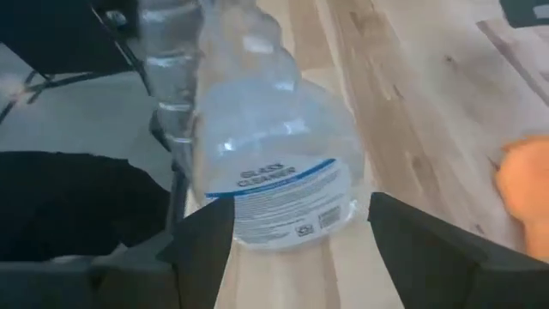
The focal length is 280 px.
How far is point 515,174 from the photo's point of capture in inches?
8.91

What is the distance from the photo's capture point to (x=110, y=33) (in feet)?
4.978

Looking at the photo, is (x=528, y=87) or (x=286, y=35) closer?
(x=528, y=87)

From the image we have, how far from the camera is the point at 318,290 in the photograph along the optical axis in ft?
0.728

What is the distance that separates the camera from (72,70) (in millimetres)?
1752

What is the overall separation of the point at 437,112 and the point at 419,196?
0.327ft

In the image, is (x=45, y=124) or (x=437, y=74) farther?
(x=45, y=124)

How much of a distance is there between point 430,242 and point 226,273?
0.687 feet

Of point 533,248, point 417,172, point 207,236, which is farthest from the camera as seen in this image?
point 417,172

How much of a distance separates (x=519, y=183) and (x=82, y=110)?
200.3 centimetres

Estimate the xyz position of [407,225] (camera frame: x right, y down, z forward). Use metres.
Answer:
(0.038, 0.020, 0.081)

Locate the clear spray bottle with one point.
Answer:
(270,154)

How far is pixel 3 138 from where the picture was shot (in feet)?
5.542

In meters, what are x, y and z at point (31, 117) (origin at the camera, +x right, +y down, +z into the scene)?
(-1.552, -0.251, 1.748)

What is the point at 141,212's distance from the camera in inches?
22.01

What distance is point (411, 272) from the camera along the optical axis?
0.080 meters

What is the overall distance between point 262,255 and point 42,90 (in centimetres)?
235.3

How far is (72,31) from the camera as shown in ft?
4.977
